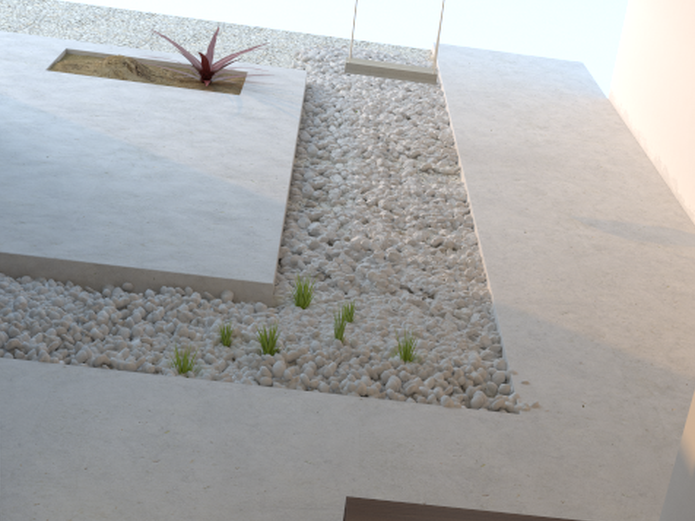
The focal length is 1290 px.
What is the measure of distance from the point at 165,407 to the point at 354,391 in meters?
0.61

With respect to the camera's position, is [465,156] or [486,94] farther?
[486,94]

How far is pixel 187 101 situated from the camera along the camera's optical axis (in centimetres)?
682

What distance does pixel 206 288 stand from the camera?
4656mm

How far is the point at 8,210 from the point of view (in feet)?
16.4

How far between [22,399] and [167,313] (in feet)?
2.76

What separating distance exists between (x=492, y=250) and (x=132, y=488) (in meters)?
2.48

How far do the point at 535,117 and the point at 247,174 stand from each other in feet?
8.15

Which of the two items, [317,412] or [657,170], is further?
[657,170]

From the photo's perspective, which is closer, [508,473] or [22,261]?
[508,473]

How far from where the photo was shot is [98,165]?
18.6ft

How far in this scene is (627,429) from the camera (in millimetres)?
4018

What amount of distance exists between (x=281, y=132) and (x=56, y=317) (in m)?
2.43

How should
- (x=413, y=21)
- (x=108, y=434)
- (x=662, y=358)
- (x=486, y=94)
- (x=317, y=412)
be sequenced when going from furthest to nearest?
1. (x=413, y=21)
2. (x=486, y=94)
3. (x=662, y=358)
4. (x=317, y=412)
5. (x=108, y=434)

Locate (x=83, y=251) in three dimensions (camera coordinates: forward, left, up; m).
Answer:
(4.72, 0.94, 0.03)

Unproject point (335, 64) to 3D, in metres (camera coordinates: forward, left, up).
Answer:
(8.35, 0.07, 1.21)

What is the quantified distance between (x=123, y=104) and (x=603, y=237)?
2481 mm

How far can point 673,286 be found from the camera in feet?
17.4

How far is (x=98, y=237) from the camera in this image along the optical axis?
4.87 meters

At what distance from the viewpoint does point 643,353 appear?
4.61 metres

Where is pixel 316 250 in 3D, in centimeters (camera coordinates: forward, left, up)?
(521, 12, 4)

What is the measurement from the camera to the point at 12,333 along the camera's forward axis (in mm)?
4140

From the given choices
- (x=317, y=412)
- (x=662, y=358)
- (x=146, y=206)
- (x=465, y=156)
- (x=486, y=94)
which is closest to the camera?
(x=317, y=412)
